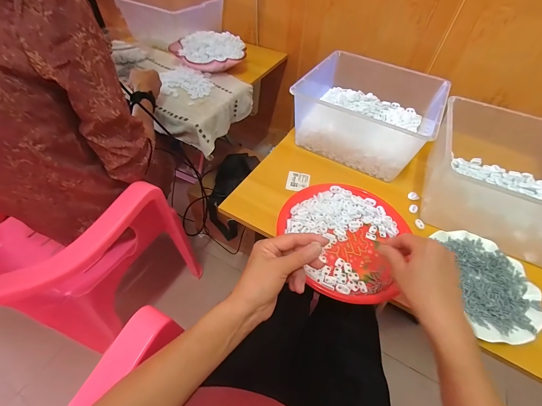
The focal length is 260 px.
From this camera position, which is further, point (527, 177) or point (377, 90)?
point (377, 90)

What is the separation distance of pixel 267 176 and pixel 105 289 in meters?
0.469

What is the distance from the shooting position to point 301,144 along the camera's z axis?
64.2 cm

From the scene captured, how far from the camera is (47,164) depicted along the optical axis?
0.407m

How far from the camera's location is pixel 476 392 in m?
0.245

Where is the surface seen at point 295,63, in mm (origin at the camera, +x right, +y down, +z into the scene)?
(93, -527, 986)

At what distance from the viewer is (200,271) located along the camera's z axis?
948mm

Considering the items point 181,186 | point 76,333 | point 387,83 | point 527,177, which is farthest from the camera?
point 181,186

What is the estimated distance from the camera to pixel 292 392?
1.613 ft

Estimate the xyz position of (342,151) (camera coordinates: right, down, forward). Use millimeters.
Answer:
(163, -118, 594)

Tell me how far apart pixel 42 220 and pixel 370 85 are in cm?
94.4

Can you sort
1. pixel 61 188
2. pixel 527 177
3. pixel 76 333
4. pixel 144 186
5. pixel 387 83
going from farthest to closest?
pixel 387 83 > pixel 76 333 > pixel 527 177 > pixel 144 186 > pixel 61 188

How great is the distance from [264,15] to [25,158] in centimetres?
86.3

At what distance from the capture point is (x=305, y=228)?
1.580ft

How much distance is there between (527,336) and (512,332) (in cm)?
1.9

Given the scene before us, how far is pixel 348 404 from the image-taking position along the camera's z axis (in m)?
0.440

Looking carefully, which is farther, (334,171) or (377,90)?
(377,90)

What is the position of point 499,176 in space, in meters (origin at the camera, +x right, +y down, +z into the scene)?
(0.516, -0.061, 0.589)

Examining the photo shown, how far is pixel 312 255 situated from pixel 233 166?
687 mm

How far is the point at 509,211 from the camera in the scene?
0.514 m

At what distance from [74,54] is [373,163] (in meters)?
0.547

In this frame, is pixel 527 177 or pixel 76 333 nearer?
pixel 527 177

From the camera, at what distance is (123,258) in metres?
0.633
